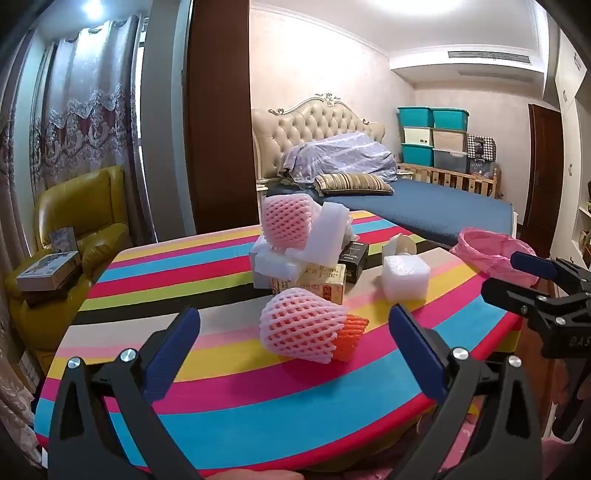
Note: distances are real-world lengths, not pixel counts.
The point at (164, 214) and the point at (157, 176) sit about 0.284 m from each other.
Going straight from the point at (308, 211) to the point at (220, 235) covers 0.386 m.
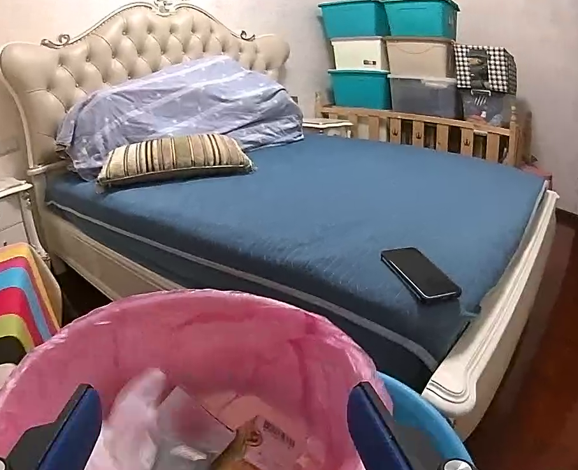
The point at (247, 172) and the point at (166, 31) sit about 1.363 m from each other.
Going straight from the point at (252, 2) to the point at (400, 65) covers 1.243 m.
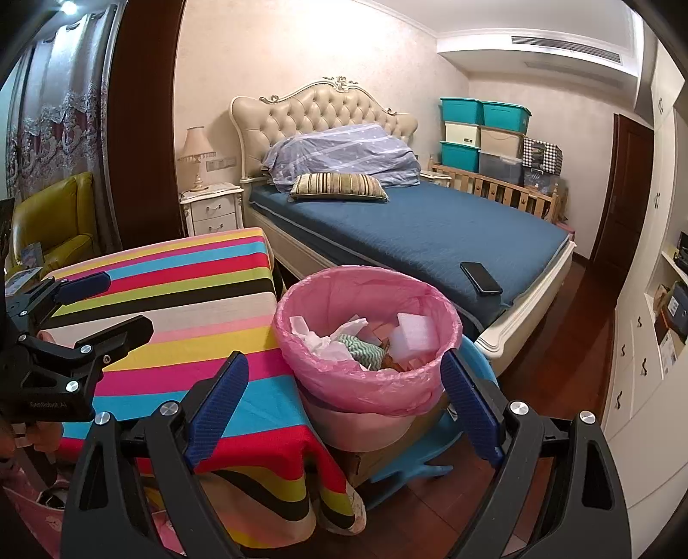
The point at (484, 199) and the point at (164, 376) sit about 2.290 m from each other.
Going straight from the point at (280, 473) to the point at (520, 133) covers 3.344 m.
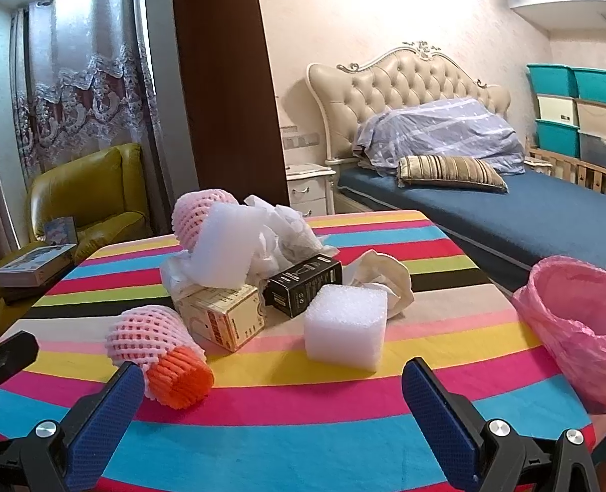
The point at (376, 404) and the point at (76, 163) sit about 1.979 m from each other.
Going straight from the point at (90, 114) to the point at (252, 134) covers 1.514 m.
